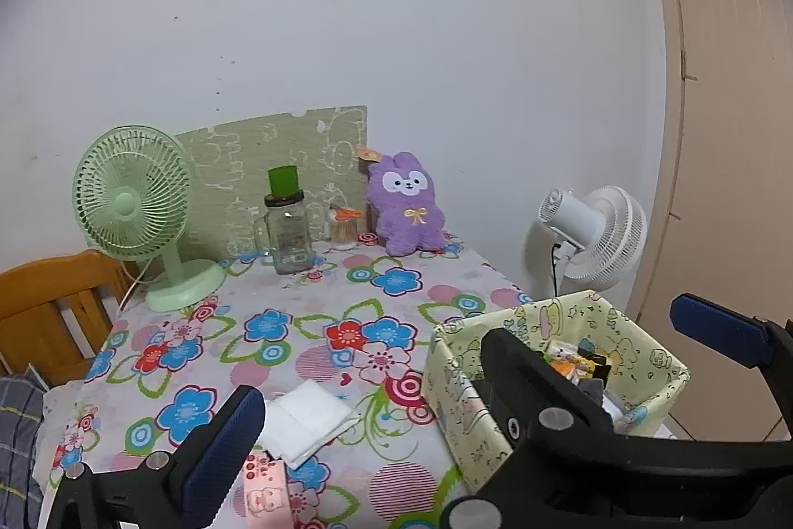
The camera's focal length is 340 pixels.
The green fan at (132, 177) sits 0.34 meters from the camera.
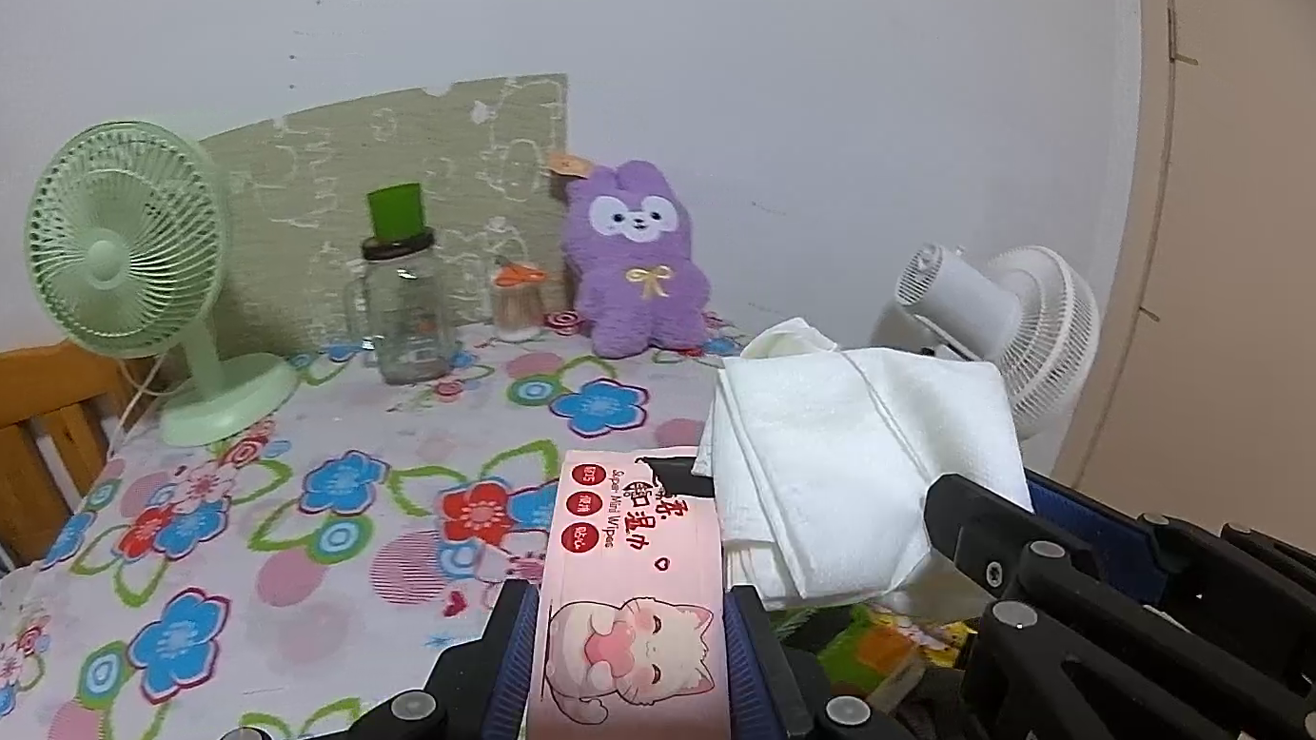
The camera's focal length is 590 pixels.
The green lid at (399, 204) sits 0.46 meters from the camera.
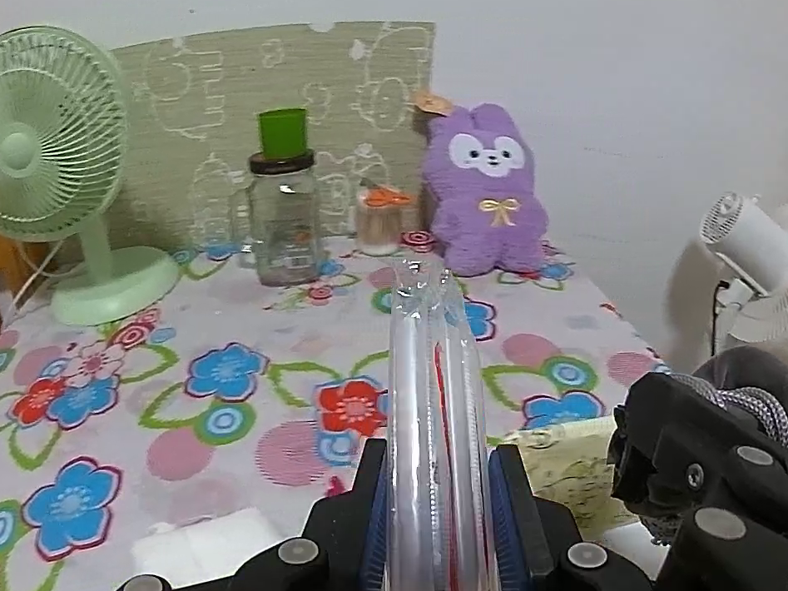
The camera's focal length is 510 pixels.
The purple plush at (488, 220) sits 0.56 meters from the camera.
